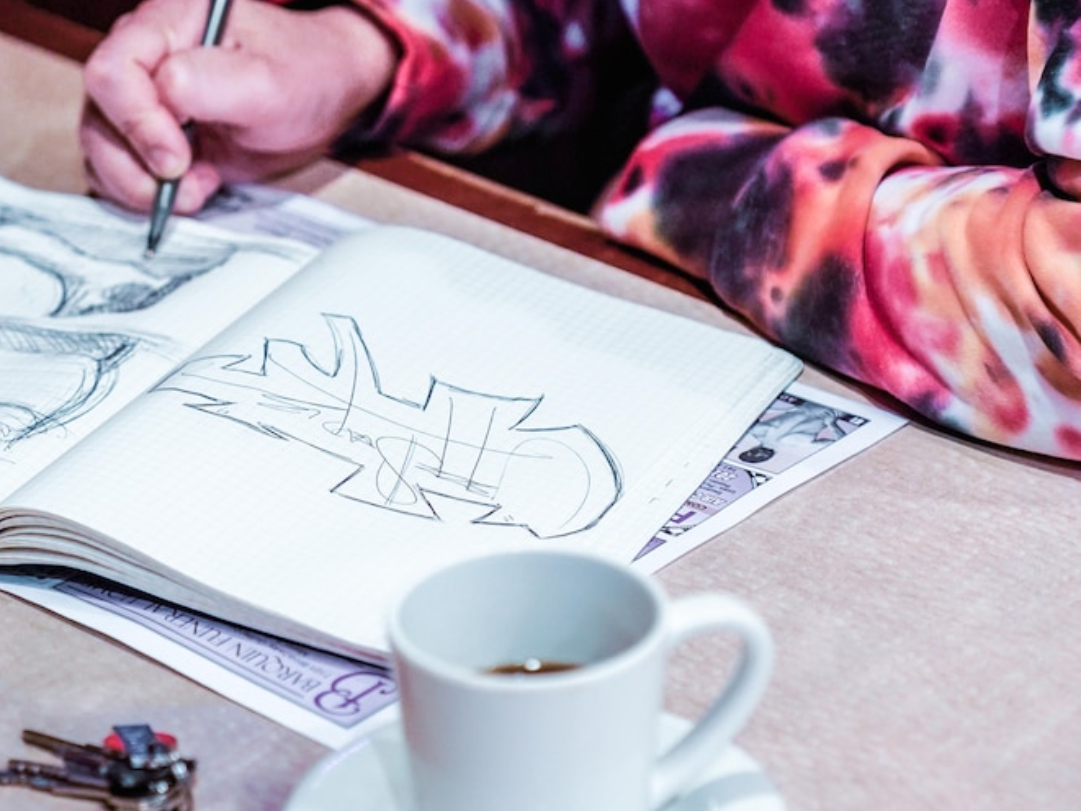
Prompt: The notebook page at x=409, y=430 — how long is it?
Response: approximately 0.262 meters

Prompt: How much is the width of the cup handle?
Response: approximately 0.027 meters

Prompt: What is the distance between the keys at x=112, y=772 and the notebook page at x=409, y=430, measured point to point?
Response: approximately 0.175 meters

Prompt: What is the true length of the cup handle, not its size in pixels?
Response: approximately 0.059 meters

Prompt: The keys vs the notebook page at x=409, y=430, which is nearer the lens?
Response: the keys

